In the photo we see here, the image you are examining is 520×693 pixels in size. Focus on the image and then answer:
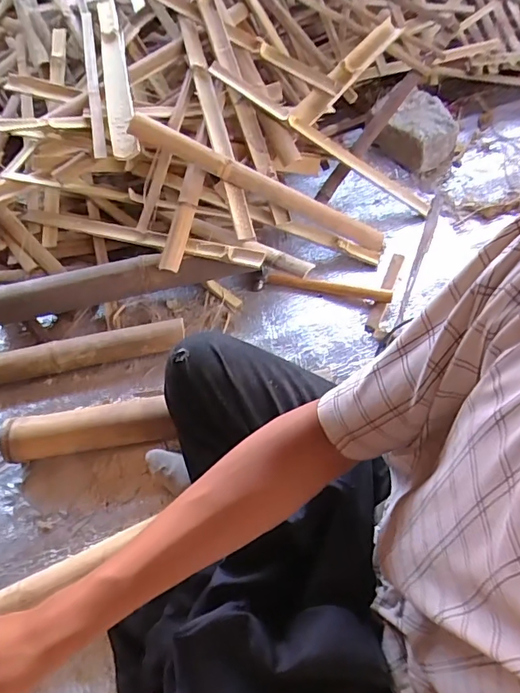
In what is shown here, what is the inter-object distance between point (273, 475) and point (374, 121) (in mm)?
865

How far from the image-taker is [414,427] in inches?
14.67

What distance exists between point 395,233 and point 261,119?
0.350 metres

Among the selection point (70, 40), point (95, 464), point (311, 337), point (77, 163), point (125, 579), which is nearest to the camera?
point (125, 579)

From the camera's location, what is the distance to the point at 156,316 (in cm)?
92.6

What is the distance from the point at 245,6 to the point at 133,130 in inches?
16.43

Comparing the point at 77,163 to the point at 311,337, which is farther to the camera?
the point at 77,163

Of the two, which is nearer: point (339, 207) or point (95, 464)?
point (95, 464)

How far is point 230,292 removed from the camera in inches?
37.38

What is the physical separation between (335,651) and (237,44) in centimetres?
106.4

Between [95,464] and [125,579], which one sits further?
[95,464]

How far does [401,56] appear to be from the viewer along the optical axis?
1.093 m

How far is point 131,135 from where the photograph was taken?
0.849 metres

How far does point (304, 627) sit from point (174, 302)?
620mm

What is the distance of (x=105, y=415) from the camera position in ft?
2.484

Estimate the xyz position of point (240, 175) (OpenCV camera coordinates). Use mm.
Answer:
(-36, -314, 891)

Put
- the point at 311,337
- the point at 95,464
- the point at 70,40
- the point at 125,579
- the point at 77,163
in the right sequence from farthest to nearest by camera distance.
the point at 70,40, the point at 77,163, the point at 311,337, the point at 95,464, the point at 125,579

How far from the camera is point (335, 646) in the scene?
46.6 cm

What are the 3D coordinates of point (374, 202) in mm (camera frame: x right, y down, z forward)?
(245, -308, 1036)

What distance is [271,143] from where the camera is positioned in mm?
962

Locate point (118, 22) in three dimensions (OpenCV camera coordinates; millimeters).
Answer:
(-296, -676, 1013)

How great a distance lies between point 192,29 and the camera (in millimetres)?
973

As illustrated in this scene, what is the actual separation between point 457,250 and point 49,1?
1.034 metres
